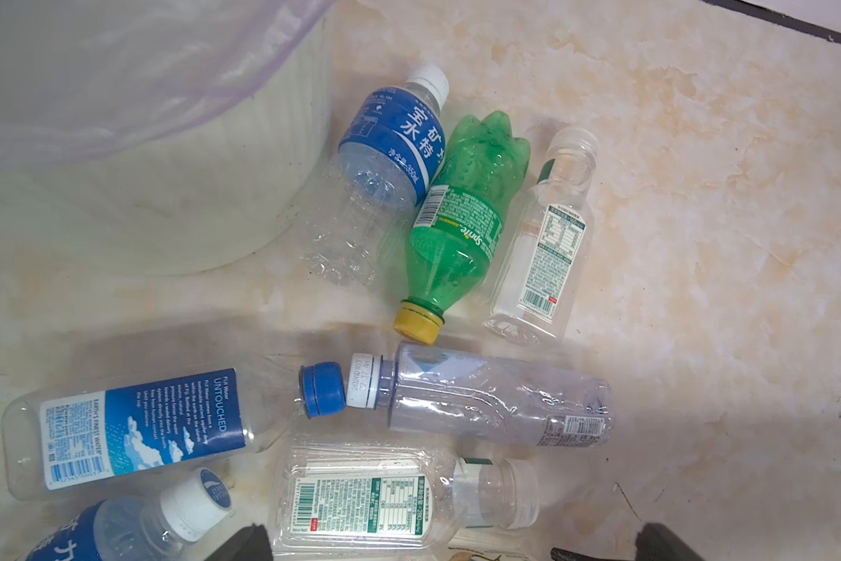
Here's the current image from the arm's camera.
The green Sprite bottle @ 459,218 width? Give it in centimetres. Approx. 5.7 centimetres.
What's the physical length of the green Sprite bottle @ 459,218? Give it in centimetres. Approx. 16.0 centimetres.
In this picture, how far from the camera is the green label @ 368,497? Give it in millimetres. Approx. 214 millimetres.
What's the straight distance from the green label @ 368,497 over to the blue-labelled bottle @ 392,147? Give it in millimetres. Approx. 196 millimetres.
